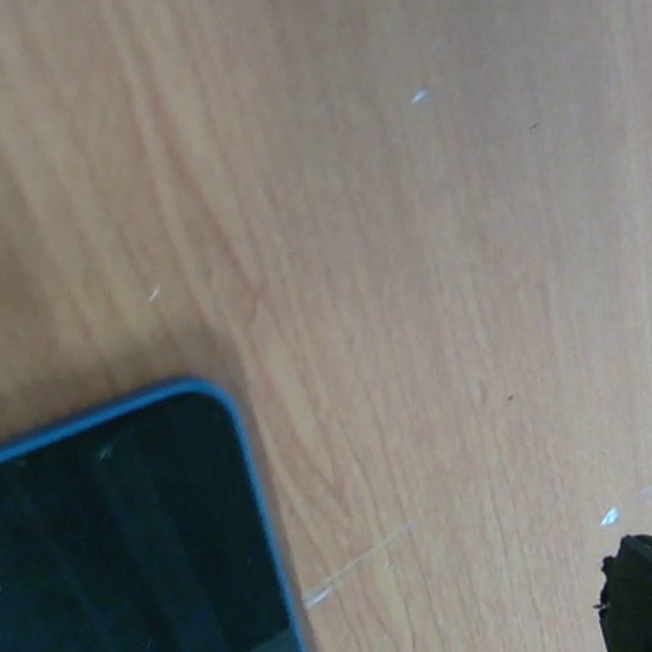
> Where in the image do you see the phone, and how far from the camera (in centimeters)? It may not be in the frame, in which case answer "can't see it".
[120, 577], 13.7cm
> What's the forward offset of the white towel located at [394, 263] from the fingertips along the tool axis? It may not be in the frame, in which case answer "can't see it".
can't see it
